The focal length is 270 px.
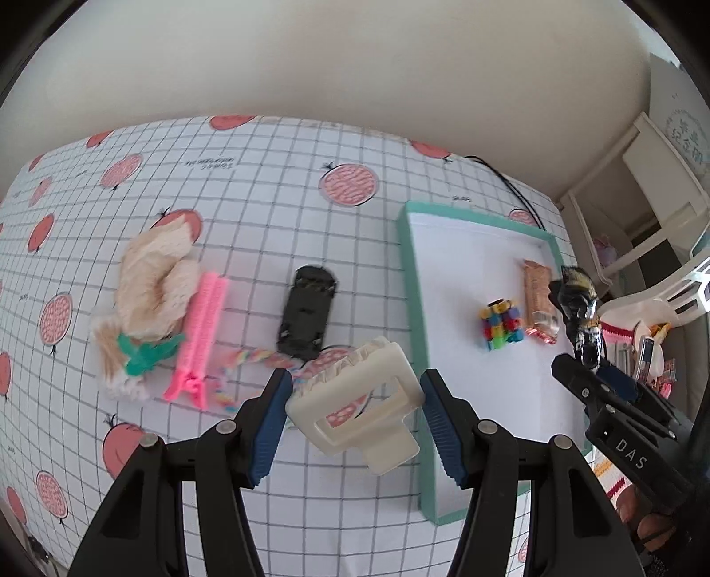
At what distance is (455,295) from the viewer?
0.835ft

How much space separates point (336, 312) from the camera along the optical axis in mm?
230

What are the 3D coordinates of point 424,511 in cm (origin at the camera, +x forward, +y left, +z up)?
(17.2, -5.8, -17.0)

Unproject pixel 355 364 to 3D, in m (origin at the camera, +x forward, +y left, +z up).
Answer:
(0.106, -0.001, -0.023)

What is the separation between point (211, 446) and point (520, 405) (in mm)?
275

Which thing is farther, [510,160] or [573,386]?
[510,160]

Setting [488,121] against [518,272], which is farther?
[488,121]

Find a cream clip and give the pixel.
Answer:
(355, 399)

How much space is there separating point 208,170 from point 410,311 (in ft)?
0.895

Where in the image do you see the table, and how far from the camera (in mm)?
[266, 213], 250 mm

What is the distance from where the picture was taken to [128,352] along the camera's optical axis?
132mm

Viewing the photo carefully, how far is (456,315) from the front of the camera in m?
0.247

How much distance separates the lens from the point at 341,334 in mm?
224

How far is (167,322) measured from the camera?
6.13 inches

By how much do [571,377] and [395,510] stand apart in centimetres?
17.0

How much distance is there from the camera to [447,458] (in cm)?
7.3

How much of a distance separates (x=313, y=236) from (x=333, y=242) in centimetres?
2.0

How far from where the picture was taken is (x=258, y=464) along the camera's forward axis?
66 millimetres

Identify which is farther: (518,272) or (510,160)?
(510,160)
